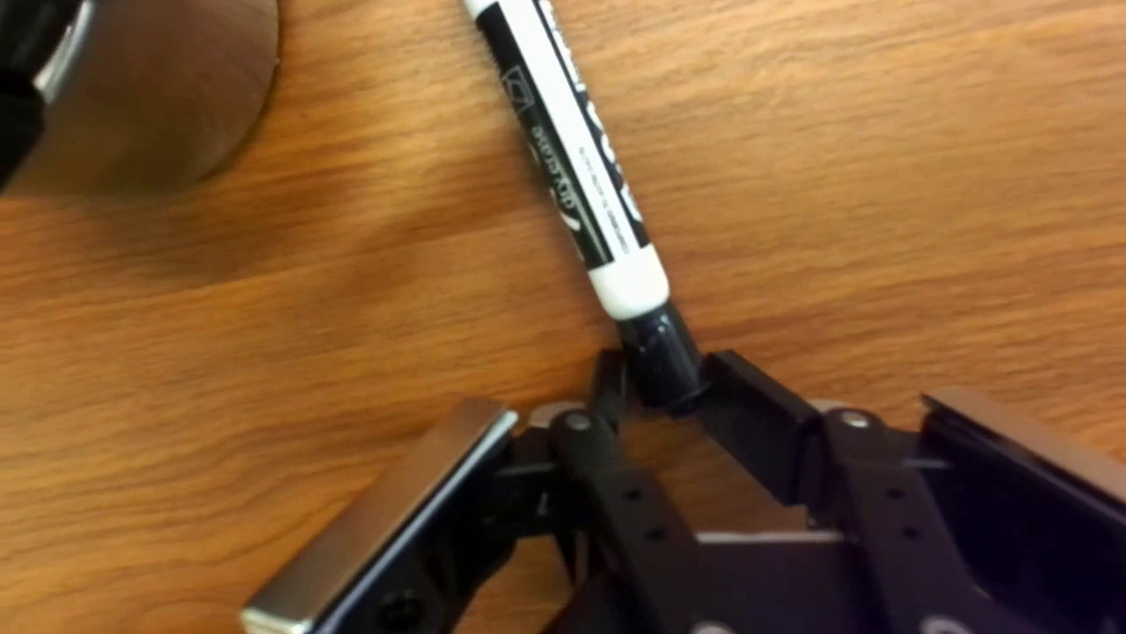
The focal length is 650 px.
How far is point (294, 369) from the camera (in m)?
0.18
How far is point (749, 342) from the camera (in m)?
0.17
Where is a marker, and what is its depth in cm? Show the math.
Location: (541, 80)
Edge pixels: (558, 211), (626, 181)
Size in the image = √((626 - 558)² + (211 - 181)²) = 74 px
Actual size ≈ 1.7 cm
Distance from the camera = focal length × actual size / size in the image = 650 × 1.7 / 74 = 14.9 cm
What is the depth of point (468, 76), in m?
0.17
